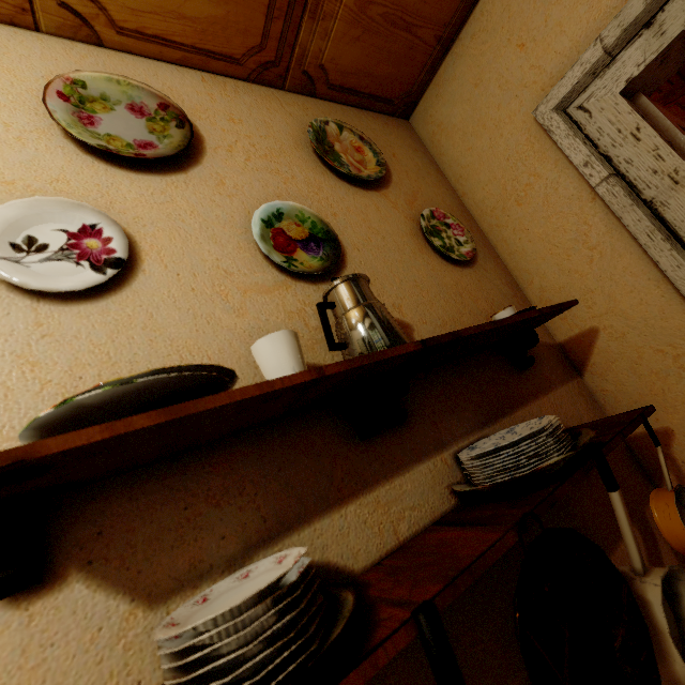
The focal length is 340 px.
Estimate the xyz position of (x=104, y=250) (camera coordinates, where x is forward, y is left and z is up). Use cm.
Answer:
(82, 57, 22)

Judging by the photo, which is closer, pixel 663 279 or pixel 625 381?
pixel 663 279

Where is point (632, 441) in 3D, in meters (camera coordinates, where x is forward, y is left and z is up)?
(1.37, -1.16, -0.40)

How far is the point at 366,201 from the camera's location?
141cm

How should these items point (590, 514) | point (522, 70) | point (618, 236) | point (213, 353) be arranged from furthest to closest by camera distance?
point (522, 70) → point (618, 236) → point (590, 514) → point (213, 353)

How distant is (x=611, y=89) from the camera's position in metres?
1.22

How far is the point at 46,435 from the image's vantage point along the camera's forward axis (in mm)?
464

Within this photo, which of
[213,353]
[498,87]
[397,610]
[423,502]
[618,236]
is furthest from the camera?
[498,87]

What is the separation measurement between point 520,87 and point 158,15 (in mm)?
1411

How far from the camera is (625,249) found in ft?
4.18

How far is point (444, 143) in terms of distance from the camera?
180 centimetres

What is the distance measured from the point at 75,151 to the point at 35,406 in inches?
28.3

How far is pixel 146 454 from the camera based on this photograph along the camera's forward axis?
0.59 meters

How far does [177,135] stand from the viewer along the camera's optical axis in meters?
1.08

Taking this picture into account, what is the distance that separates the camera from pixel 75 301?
75 cm

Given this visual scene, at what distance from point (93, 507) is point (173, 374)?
345 millimetres

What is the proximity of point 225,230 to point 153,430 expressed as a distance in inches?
28.1

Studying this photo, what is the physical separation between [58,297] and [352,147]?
1.29 metres

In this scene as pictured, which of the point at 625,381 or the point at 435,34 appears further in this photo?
the point at 435,34

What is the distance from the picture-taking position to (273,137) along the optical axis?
1.34 metres

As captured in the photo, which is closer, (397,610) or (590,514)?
(397,610)

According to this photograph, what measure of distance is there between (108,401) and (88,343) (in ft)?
1.20

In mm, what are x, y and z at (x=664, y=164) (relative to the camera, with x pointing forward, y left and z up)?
(1148, -1078, 598)
